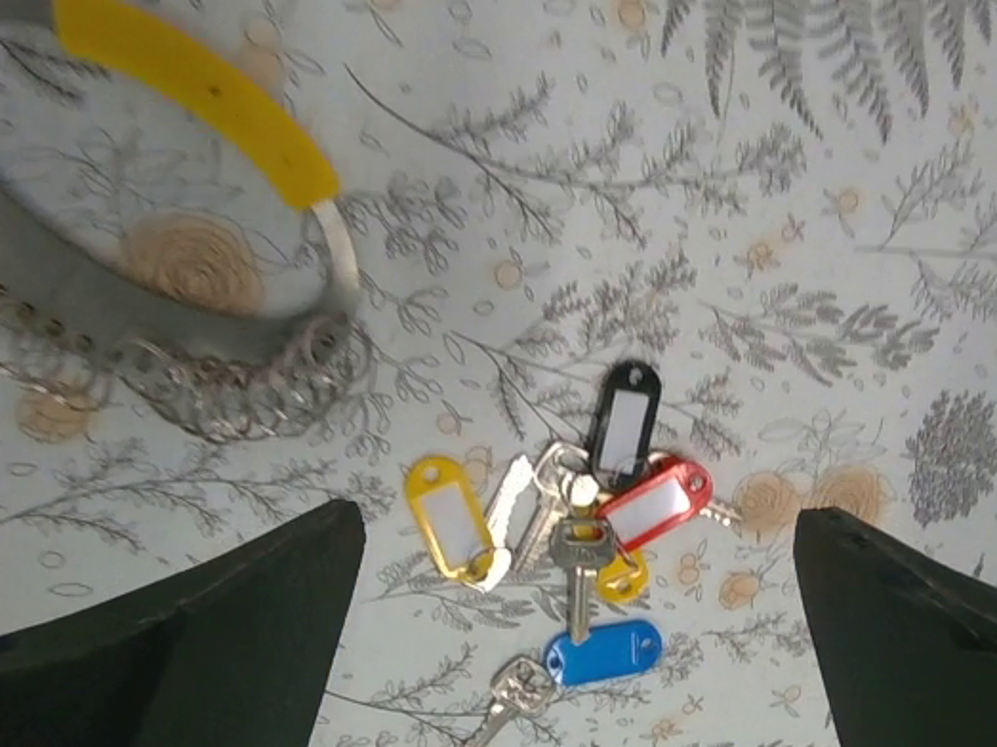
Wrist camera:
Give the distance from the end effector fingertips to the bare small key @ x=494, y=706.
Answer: 170 millimetres.
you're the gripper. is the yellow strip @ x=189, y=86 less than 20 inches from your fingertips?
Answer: Yes.
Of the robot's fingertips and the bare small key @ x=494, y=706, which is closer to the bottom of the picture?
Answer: The bare small key @ x=494, y=706.
